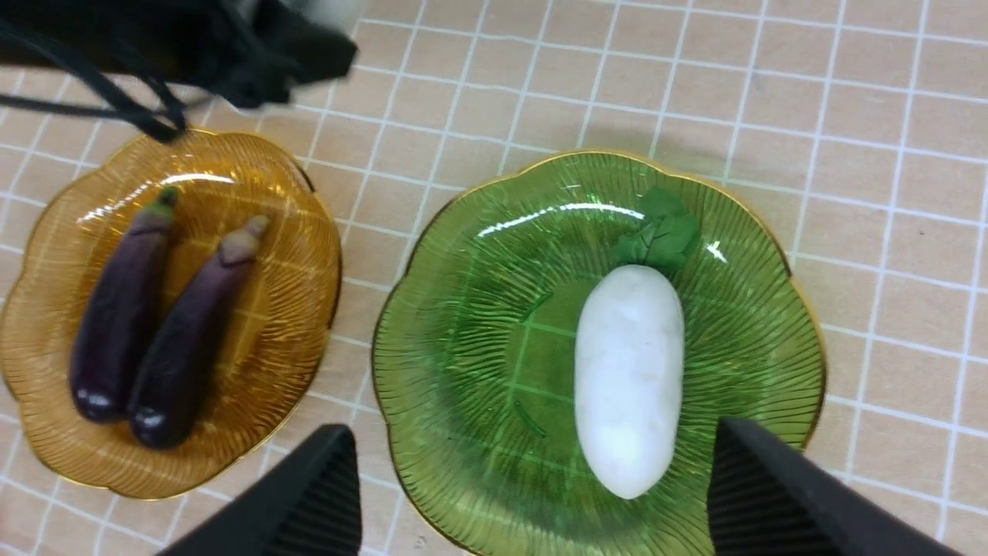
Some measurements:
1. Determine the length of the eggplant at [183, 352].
147 millimetres
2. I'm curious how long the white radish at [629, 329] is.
129 millimetres
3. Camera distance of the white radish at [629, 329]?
379 millimetres
